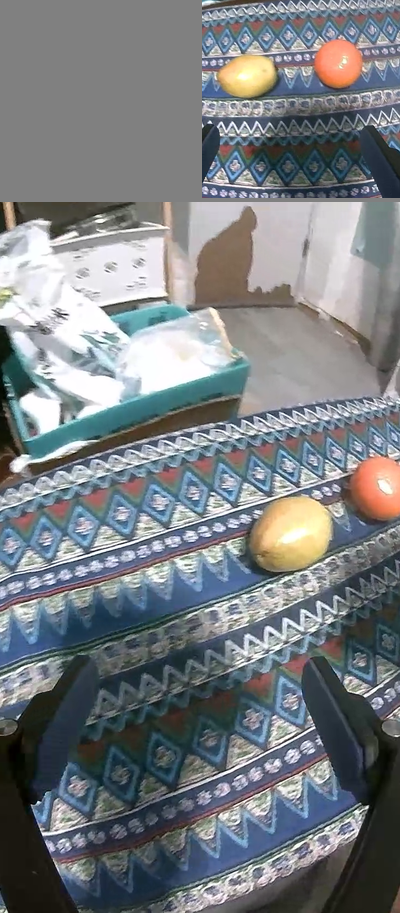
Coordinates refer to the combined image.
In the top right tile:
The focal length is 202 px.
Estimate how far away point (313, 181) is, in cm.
23.0
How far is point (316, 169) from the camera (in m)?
0.239
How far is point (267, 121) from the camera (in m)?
0.280
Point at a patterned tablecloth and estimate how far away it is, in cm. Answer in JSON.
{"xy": [298, 157], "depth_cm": 25.0}
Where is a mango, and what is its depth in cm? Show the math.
Pixel: (248, 76)
Edge pixels: (222, 88), (275, 65)
Size in pixels = √((275 − 222)² + (88 − 65)²) = 58 px
True size ≈ 7.7 cm
Distance from the camera = focal length × true size / size in pixels = 202 × 7.7 / 58 = 26.8 cm
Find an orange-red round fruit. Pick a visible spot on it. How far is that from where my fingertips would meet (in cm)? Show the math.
Where the fingertips would meet: pixel (291, 130), depth ≈ 12.9 cm
Orange-red round fruit: pixel (339, 63), depth ≈ 25.1 cm
Ahead = object depth − fingertip depth = 25.1 − 12.9 = 12.2 cm
Right of the fingertips ≈ 6.2 cm
Down from the fingertips ≈ -5.1 cm
Distance = √(ahead² + right² + down²) = √(12.2² + 6.2² + (-5.1)²) = 14.6 cm
